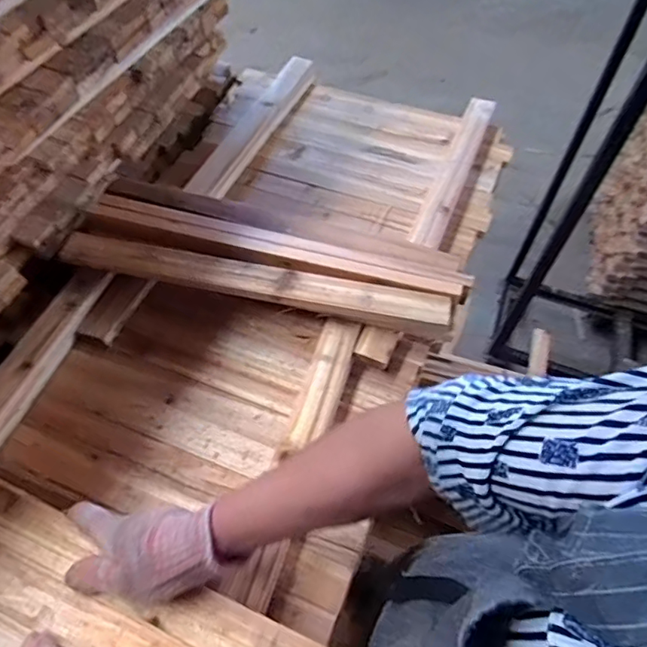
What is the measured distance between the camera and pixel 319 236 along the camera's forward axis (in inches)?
27.53

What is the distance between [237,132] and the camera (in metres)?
0.889

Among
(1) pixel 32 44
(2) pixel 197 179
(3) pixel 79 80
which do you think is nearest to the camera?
(1) pixel 32 44

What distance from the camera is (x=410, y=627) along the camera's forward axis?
0.449 meters

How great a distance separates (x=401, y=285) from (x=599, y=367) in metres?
2.001

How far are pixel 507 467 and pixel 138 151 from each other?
72.6cm

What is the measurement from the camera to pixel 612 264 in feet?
6.952

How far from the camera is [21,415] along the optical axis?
60.7 centimetres

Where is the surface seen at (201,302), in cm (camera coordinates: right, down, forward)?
(-17.2, -3.0, 72.9)

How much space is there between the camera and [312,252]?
2.173 feet

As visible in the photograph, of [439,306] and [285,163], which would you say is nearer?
[439,306]

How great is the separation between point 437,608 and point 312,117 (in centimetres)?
78.8

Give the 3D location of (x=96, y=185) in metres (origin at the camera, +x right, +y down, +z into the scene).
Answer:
(-0.332, -0.201, 0.750)

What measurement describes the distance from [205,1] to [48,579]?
0.833 meters

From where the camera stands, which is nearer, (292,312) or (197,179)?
(292,312)

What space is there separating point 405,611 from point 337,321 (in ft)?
1.073

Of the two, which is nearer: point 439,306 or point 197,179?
point 439,306

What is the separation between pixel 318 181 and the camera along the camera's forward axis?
84.2cm

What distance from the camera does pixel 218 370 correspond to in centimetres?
65.8

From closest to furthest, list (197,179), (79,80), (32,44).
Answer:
1. (32,44)
2. (79,80)
3. (197,179)

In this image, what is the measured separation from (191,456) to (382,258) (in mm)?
330

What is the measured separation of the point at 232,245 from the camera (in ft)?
2.218

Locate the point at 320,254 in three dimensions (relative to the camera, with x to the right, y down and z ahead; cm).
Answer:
(-0.4, -8.8, 66.0)
